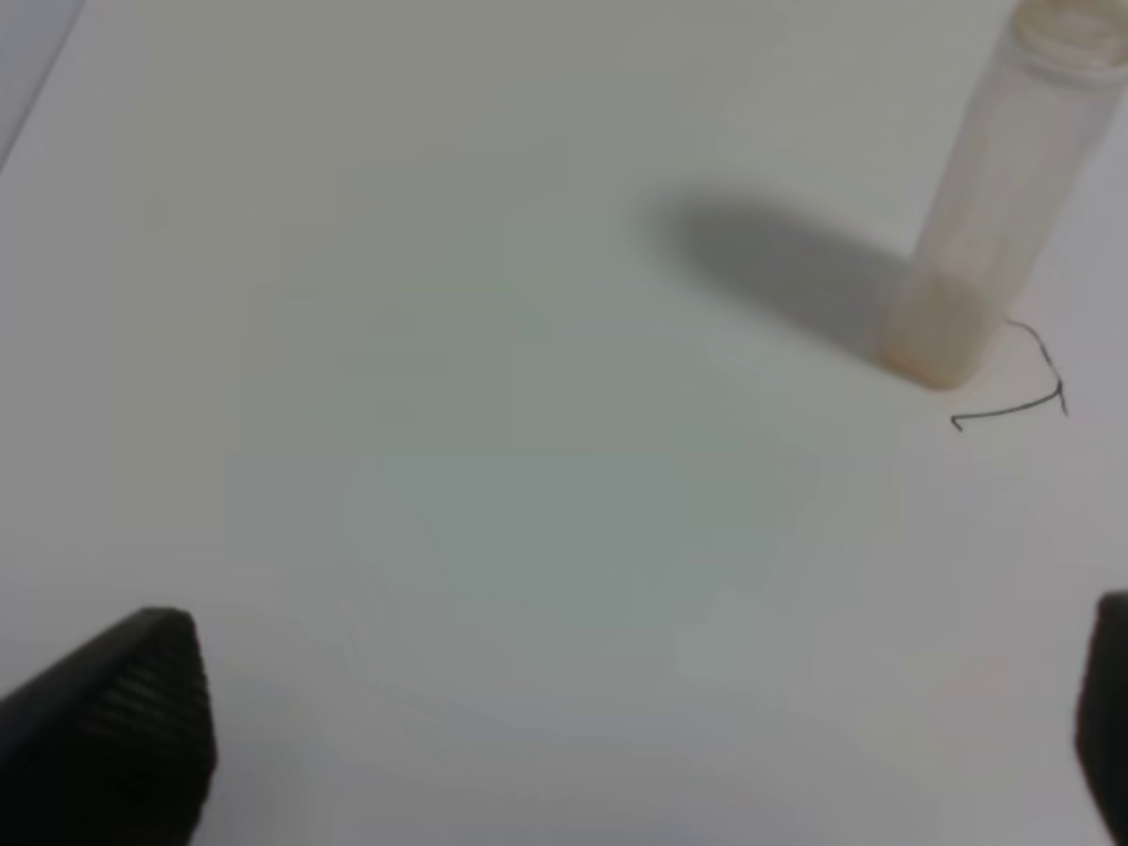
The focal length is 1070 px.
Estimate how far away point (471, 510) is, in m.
0.362
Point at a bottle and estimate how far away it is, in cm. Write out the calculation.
Position in the image: (1047, 96)
Endpoints: (952, 156), (1058, 207)
Apparent span = √((1058 − 952)² + (207 − 156)²) = 118 px
True span ≈ 3.7 cm
Distance = focal length × true span / apparent span = 1070 × 3.7 / 118 = 33.6 cm
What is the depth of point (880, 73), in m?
0.522
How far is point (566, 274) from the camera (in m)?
0.433
